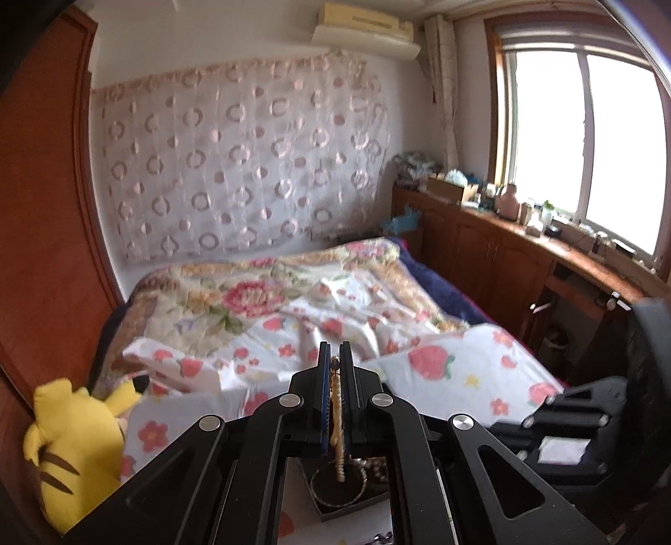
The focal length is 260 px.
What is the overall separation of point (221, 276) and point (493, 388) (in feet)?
3.86

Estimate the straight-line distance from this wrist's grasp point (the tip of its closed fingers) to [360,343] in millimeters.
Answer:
662

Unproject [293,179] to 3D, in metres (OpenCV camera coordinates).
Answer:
(-0.318, -0.811, 1.843)

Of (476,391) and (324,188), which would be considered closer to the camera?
(476,391)

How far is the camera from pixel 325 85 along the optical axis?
5.023ft

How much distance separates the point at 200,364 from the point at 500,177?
7.132 feet

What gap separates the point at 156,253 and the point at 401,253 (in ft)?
5.92

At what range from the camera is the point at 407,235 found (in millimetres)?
1846

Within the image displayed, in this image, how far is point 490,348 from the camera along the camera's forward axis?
40.5 cm

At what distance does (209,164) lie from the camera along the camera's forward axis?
1551 millimetres

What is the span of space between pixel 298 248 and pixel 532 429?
6.937ft

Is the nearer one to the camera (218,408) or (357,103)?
(218,408)

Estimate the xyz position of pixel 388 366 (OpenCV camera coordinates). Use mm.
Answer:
(84, 127, 385)

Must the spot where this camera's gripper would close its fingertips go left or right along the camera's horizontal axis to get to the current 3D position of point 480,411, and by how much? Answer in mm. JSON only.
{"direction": "right", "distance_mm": 210}

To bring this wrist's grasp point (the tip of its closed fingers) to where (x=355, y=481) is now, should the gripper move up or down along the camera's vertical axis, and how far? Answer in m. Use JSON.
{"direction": "down", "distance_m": 0.181}

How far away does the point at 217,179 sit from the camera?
162.9cm

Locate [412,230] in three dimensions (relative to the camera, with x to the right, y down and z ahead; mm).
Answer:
(582, -413, 1854)

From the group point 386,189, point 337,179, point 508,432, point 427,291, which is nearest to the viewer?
point 508,432

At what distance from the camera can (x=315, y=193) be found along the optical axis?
1.96 metres

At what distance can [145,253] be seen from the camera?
1.64 m

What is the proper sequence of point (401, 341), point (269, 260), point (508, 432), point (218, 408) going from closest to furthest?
point (508, 432)
point (218, 408)
point (401, 341)
point (269, 260)

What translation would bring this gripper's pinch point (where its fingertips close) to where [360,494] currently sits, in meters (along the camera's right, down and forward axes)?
(0.027, 0.183, 0.072)

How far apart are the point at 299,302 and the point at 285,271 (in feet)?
0.95

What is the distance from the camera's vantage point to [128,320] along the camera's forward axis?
78.8 cm

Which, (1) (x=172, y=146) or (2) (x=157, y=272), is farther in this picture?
(1) (x=172, y=146)

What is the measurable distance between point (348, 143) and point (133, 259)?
6.475ft

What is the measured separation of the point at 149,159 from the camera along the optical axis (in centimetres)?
134.2
